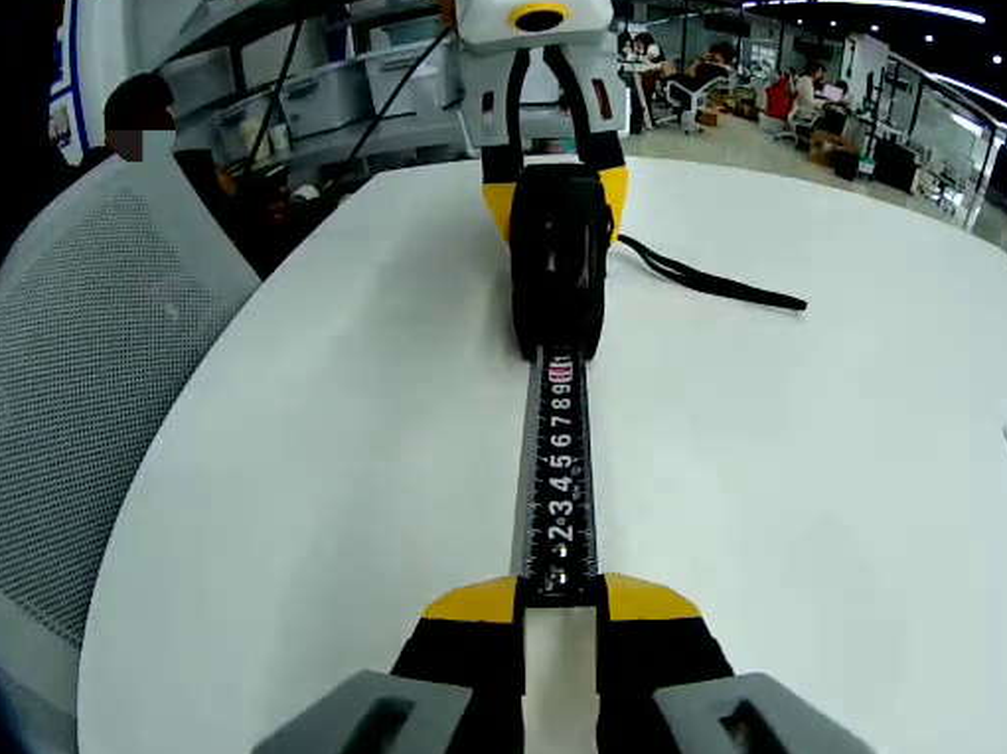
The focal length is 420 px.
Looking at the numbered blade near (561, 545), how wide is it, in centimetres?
approximately 2.1 centimetres
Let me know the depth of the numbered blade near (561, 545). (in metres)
approximately 0.130 metres
